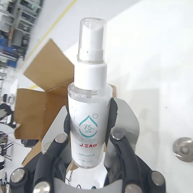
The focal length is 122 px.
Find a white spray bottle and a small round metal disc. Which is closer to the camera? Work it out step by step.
White spray bottle: pixel (89, 99), depth ~ 9.4 cm
Small round metal disc: pixel (186, 149), depth ~ 26.3 cm
Depths: 9.4 < 26.3
Closer: white spray bottle
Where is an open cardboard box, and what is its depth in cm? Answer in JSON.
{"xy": [40, 111], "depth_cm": 57.1}
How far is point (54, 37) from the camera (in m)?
2.792
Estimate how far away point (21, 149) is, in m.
3.425
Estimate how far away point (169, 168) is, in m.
0.291
